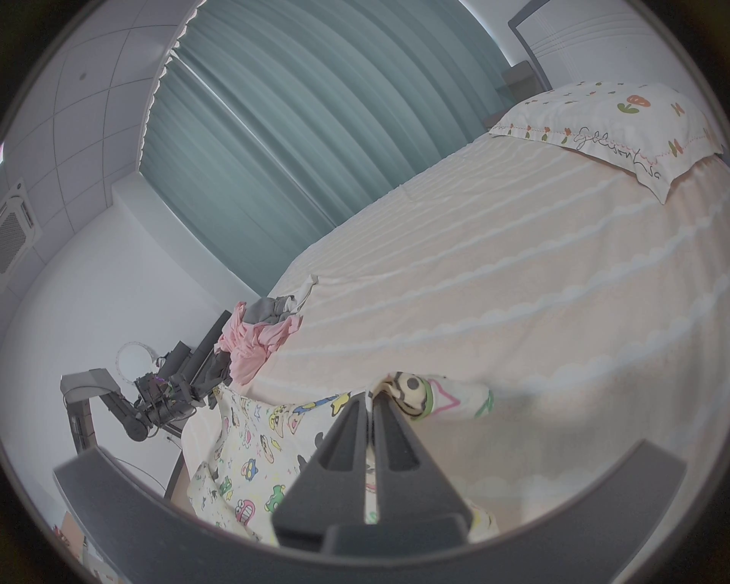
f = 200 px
Question: Tell me if point (372, 241) is beyond 250 mm from the camera.
Answer: Yes

Question: What is the distance between the camera and point (529, 348)?
Answer: Around 135 mm

Question: In this image, is point (246, 335) over 700 mm away from the camera?
Answer: No

Question: Which of these two is further from the camera: point (300, 332), point (231, 294)?
Answer: Point (231, 294)

Question: How far is point (337, 368) from me, looking through this camera?
Answer: Around 286 mm

Question: Tell me the distance between the camera and point (324, 370).
Answer: Around 302 mm

Question: Could you work out the distance between point (372, 241) and point (300, 332)?
Answer: Around 341 mm

Question: how far between point (337, 368) and point (529, 348)
Answer: Around 246 mm

